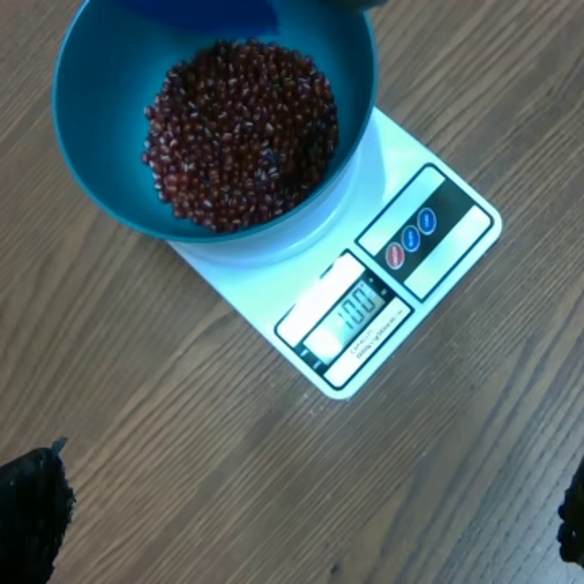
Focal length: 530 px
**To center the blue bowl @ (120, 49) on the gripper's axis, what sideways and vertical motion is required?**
4.6 inches to the left; 2.6 inches up

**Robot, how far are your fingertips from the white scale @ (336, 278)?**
9.1 inches

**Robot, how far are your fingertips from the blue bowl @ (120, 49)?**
11.5 inches

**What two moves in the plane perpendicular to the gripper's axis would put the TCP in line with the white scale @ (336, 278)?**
0.2 inches to the right; 2.4 inches down

